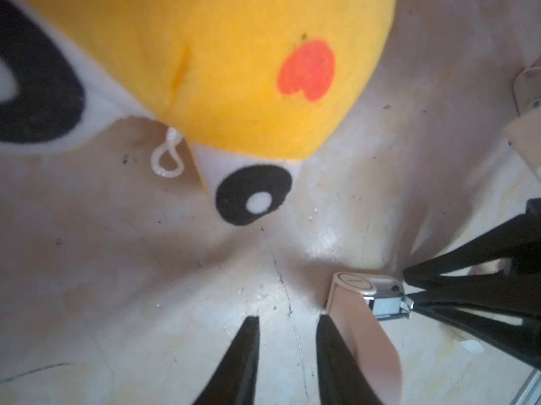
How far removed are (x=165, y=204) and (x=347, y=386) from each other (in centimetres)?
9.9

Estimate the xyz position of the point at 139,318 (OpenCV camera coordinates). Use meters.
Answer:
(-0.063, 0.053, 0.116)

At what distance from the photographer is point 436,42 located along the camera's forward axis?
0.149 m

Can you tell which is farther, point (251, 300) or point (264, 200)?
point (251, 300)

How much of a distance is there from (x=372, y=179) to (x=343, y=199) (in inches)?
0.98

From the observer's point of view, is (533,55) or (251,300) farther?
(533,55)

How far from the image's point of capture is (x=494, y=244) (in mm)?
126

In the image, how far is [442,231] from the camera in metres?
0.175

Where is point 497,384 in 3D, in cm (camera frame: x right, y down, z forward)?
(25.2, 18.9, 23.6)

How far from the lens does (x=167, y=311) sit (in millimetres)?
120

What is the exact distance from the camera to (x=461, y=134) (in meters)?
0.168

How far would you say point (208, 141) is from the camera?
0.068m

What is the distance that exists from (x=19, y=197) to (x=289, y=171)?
0.348 ft

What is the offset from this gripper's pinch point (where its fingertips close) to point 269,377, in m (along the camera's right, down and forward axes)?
(-0.007, 0.052, 0.049)

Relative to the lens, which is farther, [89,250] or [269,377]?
[269,377]

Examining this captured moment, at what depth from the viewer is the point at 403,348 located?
179mm

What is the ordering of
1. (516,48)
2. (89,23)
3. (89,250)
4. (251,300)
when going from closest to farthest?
(89,23) < (89,250) < (251,300) < (516,48)

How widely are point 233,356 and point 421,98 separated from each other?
180 mm

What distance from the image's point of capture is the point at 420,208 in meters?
0.164

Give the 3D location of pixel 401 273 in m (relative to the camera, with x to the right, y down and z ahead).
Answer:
(0.100, 0.050, 0.168)

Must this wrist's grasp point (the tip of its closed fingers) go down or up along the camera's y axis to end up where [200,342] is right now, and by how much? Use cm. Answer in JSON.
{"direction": "down", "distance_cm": 2.0}

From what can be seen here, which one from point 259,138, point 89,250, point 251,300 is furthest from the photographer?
point 251,300

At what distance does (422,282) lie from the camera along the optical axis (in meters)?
0.154

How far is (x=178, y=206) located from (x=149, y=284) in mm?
38

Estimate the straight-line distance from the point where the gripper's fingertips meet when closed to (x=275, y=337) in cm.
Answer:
5.4

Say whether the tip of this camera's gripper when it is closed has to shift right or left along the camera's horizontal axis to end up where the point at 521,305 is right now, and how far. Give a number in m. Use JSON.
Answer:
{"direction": "right", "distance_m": 0.116}
